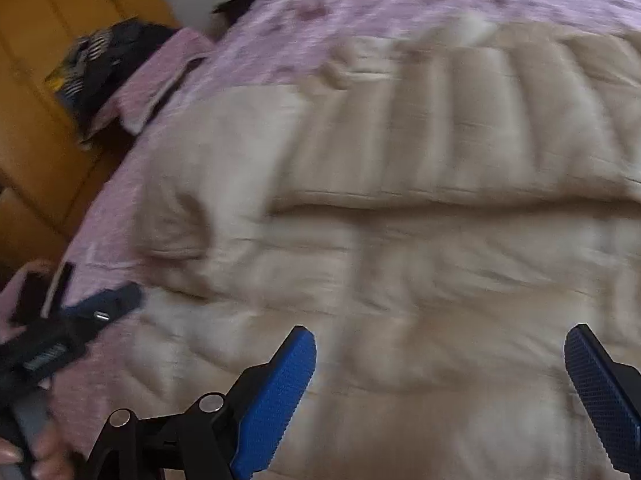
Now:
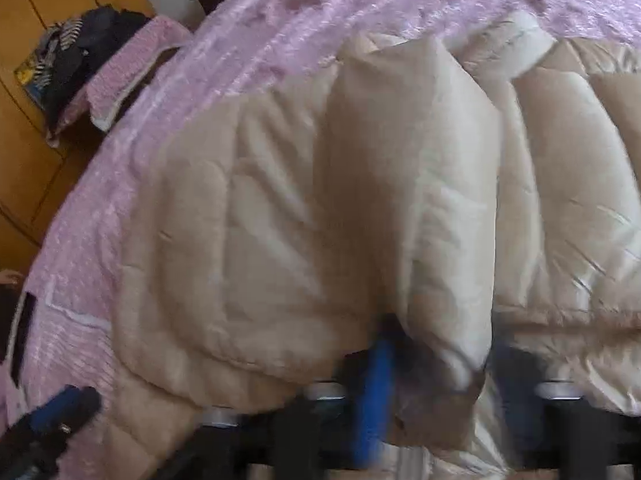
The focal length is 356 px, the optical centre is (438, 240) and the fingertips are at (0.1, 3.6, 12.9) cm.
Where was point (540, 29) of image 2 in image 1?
[487, 21]
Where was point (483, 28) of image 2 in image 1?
[443, 25]
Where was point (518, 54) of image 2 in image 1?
[458, 40]
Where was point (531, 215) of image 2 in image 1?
[437, 132]
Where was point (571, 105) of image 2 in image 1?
[477, 66]
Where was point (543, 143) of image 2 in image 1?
[457, 90]
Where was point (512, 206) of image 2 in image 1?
[422, 129]
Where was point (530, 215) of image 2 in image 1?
[436, 133]
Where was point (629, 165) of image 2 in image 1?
[518, 97]
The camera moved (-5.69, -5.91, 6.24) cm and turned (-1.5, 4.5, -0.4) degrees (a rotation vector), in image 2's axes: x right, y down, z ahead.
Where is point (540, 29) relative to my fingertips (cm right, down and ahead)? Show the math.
In image 1: (487, 21)
Lens distortion: too large to triangulate
Depth by eye ≈ 23.1 cm
Right of the camera ≈ 7.8 cm
Down from the camera ≈ -16.3 cm
Offset = (right, down, depth) − fingertips = (7.8, -16.3, 23.1) − (0.1, 3.6, 12.9) = (7.7, -19.9, 10.2) cm
Is that point where the fingertips would close? no
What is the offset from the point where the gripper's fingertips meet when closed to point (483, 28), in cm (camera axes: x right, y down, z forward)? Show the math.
In image 1: (443, 25)
Lens distortion: too large to triangulate
Depth by eye ≈ 24.1 cm
Right of the camera ≈ 3.5 cm
Down from the camera ≈ -16.6 cm
Offset = (right, down, depth) − fingertips = (3.5, -16.6, 24.1) − (0.1, 3.6, 12.9) = (3.4, -20.2, 11.2) cm
Is that point where the fingertips would close? no
